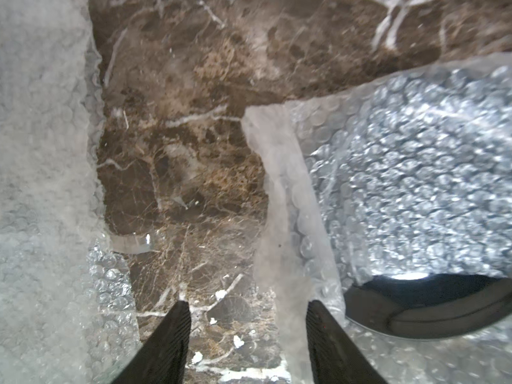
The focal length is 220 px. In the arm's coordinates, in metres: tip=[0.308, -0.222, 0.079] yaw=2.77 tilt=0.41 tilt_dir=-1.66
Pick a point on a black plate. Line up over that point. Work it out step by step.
Black plate: pixel (440, 309)
Spot straight below the gripper: (257, 256)
Gap right in the image ≈ 0.113 m
Gap up in the image ≈ -0.020 m
Image right, in the arm's axes = (cos(yaw), sin(yaw)) = (cos(2.77), sin(2.77)) = (-0.932, 0.363)
Image up, in the arm's axes = (-sin(yaw), cos(yaw)) = (-0.363, -0.932)
Move = gap right × image right + gap up × image up = 0.113 × (-0.932, 0.363) + (-0.020) × (-0.363, -0.932) = (-0.098, 0.060) m
Goal = tip + move = (0.308, -0.222) + (-0.098, 0.060) = (0.210, -0.162) m
Length of the move = √((-0.098)² + 0.060²) = 0.115 m
Lined up already (within 0.02 m)? 0.115 ≥ 0.02, so no
